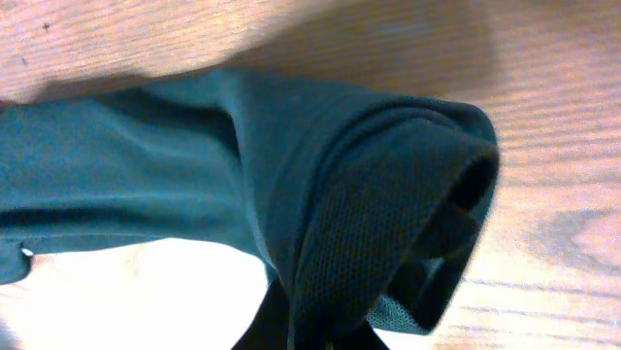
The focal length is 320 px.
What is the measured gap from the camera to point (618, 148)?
164 millimetres

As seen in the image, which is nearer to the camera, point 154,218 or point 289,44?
point 289,44

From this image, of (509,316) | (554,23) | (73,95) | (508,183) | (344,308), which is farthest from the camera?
(73,95)

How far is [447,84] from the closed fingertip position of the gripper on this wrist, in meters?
0.141

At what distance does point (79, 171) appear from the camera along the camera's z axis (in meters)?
0.244

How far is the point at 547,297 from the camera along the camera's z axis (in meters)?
0.198

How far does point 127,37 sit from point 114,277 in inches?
8.48

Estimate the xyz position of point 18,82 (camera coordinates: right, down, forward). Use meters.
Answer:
(-0.232, -0.073, 0.251)

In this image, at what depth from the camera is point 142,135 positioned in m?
0.217

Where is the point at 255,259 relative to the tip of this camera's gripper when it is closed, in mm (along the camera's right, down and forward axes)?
(-40, 32, 151)

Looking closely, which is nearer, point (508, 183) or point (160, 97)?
point (508, 183)

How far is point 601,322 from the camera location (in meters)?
0.195

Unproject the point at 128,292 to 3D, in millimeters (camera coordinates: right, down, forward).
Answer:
(-170, 112, 296)

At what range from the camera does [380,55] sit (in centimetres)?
17.9

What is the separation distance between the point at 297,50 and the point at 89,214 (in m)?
0.217

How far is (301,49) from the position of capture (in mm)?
189

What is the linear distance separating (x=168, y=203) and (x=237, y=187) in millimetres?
67

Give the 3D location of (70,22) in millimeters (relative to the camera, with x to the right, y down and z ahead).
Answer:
(-170, -108, 223)

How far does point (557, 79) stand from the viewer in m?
0.161

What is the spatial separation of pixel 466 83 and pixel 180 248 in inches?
9.47

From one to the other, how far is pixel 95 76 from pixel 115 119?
0.137 feet

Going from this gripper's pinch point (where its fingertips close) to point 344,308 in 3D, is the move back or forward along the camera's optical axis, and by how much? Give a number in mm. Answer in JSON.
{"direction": "back", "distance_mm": 27}

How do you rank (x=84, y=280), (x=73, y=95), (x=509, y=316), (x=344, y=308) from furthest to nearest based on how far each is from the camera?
(x=84, y=280) → (x=73, y=95) → (x=509, y=316) → (x=344, y=308)

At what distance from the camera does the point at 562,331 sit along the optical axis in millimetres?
202

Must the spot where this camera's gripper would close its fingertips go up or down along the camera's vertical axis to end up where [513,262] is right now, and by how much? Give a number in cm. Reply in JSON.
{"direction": "down", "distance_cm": 2.1}

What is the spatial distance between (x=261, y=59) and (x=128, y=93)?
0.104 m
